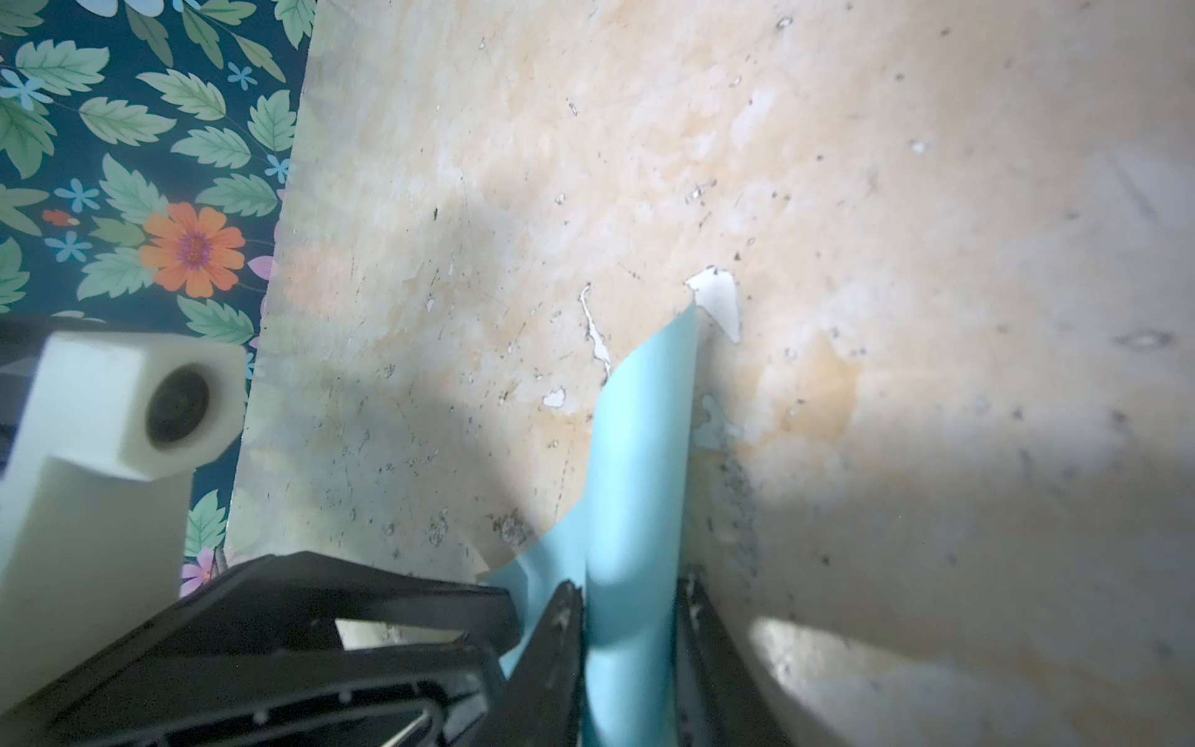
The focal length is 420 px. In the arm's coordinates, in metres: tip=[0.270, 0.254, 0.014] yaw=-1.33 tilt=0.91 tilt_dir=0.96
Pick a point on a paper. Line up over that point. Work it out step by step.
Paper: pixel (628, 678)
Spot straight below the gripper: (641, 592)
Error right in the picture ≈ 0.014 m (measured in the arm's xy plane; from this camera angle, the point appears left of the landing spot)
Error up in the picture ≈ -0.006 m
Picture right, in the arm's axes = (cos(yaw), sin(yaw)) = (cos(-1.33), sin(-1.33)) = (0.238, -0.971)
Picture up, in the arm's axes = (-sin(yaw), cos(yaw)) = (0.971, 0.238)
Move = error right × picture right + error up × picture up = 0.014 × (0.238, -0.971) + (-0.006) × (0.971, 0.238) = (-0.002, -0.015) m
Target = tip + move = (0.270, 0.254) + (-0.002, -0.015) = (0.268, 0.239) m
Length of the move = √((-0.002)² + (-0.015)²) = 0.015 m
Lined up before the move (within 0.02 m)? 0.015 < 0.02, so yes
